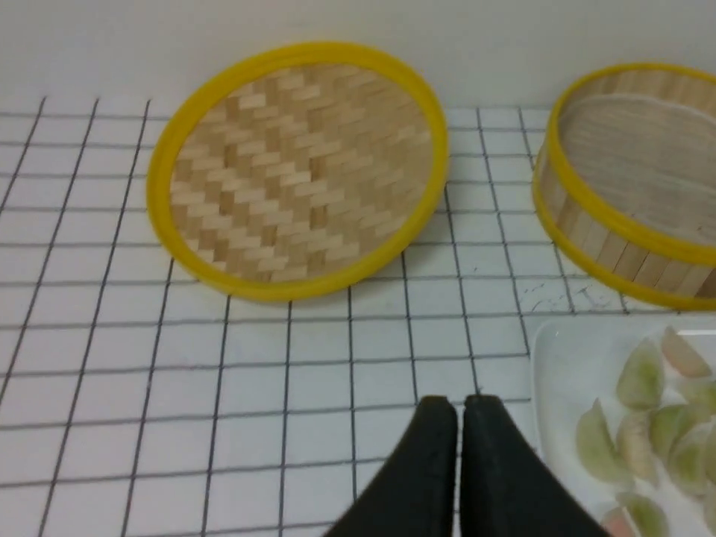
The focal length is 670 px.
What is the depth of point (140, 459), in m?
0.457
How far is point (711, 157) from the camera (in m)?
0.690
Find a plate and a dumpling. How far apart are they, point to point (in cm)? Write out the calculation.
Plate: pixel (582, 347), depth ≈ 54.4 cm
Dumpling: pixel (641, 375), depth ≈ 52.7 cm
Offset across the image ≈ 4.7 cm
Depth offset = 54.4 − 52.7 = 1.7 cm
Total distance = √(offset across the image² + depth offset²) = √(4.7² + 1.7²) = 5.0 cm
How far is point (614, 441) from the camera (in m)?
0.499
